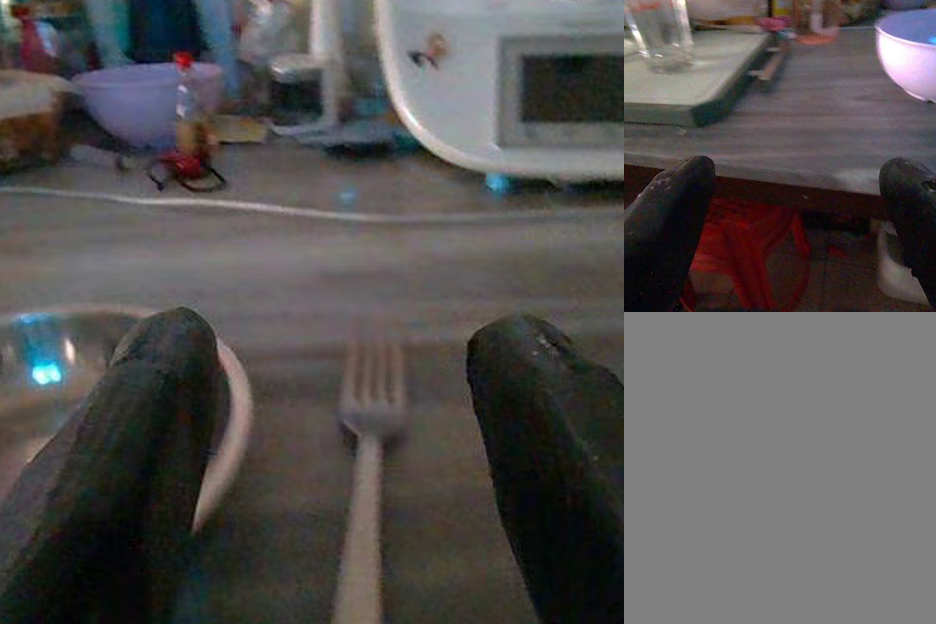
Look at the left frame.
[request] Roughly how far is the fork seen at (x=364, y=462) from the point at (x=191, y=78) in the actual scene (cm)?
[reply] Roughly 40.4cm.
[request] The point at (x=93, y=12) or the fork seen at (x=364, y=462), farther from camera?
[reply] The point at (x=93, y=12) sits farther back.
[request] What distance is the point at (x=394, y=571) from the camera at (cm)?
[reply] Depth: 15.9cm.
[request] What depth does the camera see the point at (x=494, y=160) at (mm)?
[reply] Roughly 404mm.
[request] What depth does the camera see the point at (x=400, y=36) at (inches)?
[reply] 16.9in.
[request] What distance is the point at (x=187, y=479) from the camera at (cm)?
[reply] The camera is 7.7cm from the point at (x=187, y=479).
